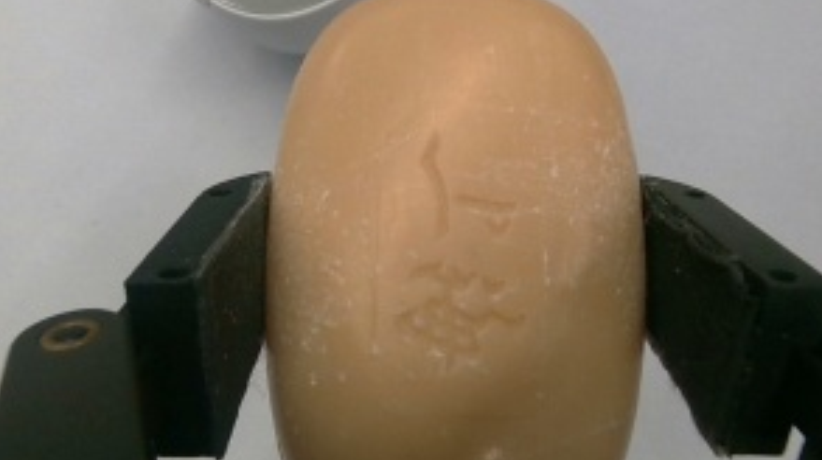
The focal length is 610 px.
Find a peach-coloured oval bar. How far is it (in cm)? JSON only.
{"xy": [455, 220], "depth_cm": 8.5}
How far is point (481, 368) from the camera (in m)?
0.082
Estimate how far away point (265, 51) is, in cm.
23.7
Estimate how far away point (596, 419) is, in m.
0.088
